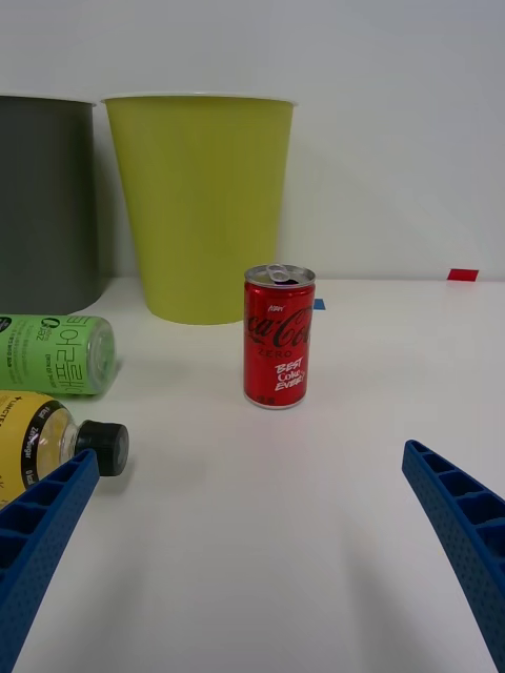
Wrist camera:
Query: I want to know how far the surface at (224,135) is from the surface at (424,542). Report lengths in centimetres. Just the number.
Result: 35.1
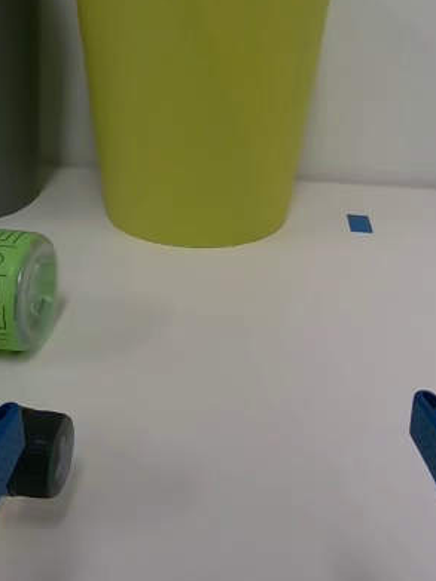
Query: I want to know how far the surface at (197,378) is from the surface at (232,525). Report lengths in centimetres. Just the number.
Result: 9.0
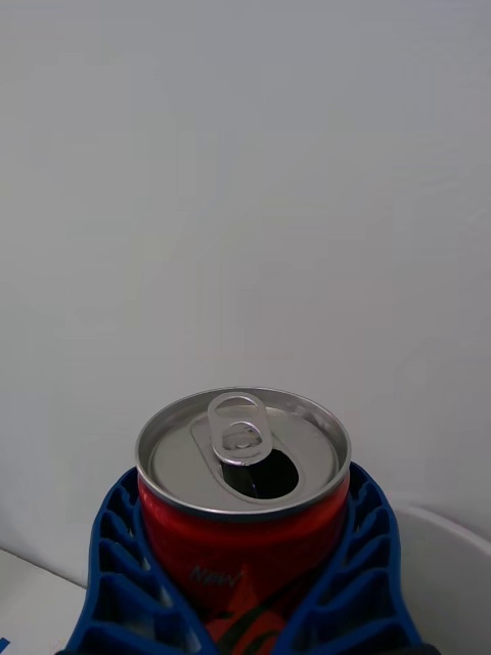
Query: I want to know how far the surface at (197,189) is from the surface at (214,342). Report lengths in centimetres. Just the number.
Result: 9.2
